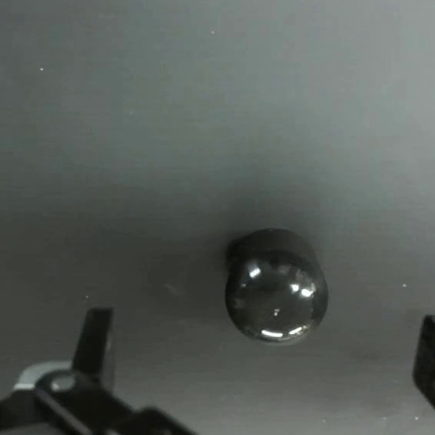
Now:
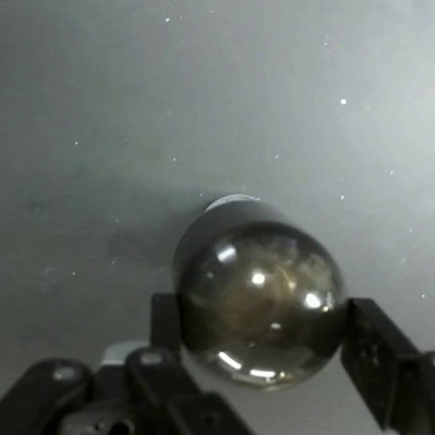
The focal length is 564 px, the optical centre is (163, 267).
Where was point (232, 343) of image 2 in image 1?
moved
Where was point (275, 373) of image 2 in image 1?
moved
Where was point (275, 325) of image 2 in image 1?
moved
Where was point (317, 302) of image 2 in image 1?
moved
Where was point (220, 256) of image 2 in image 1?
moved
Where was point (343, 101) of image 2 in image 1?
out of view
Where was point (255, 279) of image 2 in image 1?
moved
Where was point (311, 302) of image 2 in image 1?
moved
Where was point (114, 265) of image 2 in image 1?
out of view
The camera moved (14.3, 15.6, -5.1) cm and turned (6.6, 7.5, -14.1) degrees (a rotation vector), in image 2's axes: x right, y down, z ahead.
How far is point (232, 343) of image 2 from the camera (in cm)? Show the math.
In image 1: it moved, so can't triangulate
Depth by eye ≈ 15.6 cm
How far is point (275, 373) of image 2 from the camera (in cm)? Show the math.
In image 1: it moved, so can't triangulate
Depth by eye ≈ 15.8 cm
